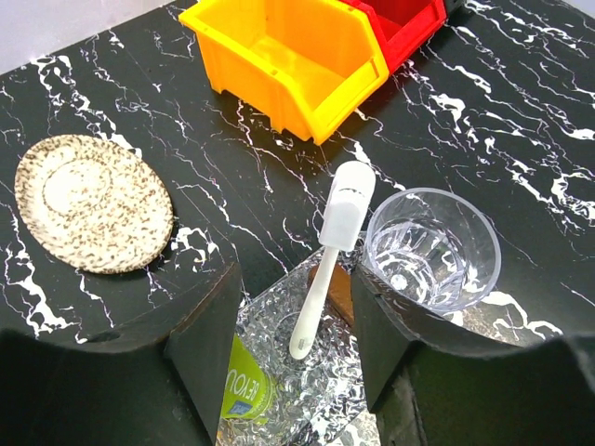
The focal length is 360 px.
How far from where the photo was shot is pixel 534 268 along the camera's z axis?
1.038 feet

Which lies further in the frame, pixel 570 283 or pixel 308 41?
pixel 308 41

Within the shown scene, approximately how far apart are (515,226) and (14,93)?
1.818 ft

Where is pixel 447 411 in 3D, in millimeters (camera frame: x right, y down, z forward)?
(24, 30, 59)

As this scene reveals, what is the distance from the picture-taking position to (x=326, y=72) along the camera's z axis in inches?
16.53

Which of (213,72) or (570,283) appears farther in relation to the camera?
(213,72)

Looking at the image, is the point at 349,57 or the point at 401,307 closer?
the point at 401,307

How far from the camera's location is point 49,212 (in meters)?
0.336

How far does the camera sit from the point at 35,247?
1.073 feet

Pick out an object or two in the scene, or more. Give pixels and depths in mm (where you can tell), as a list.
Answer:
- toothbrush [327,249]
- tray [321,409]: 253 mm
- green toothpaste [244,391]: 161 mm
- glass [432,245]

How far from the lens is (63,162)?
1.193ft

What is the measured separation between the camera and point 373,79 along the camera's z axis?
37.0cm

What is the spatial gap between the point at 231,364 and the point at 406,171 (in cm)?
27.7

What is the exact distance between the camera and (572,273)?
12.36 inches

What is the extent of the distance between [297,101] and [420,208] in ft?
0.471

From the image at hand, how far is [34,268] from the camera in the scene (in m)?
0.318

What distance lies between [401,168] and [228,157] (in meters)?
0.175

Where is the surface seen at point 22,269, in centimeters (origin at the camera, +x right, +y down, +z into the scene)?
(-24.5, 3.9, 31.8)
